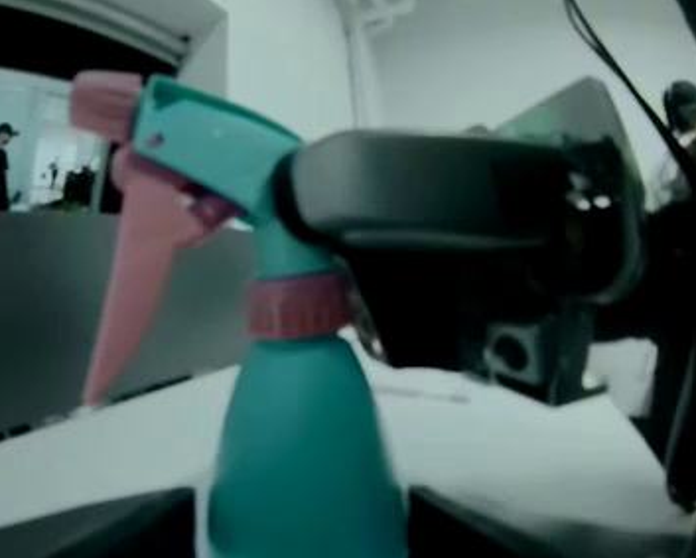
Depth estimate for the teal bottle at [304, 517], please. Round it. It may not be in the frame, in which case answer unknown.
5 centimeters
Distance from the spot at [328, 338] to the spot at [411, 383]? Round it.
37 centimeters
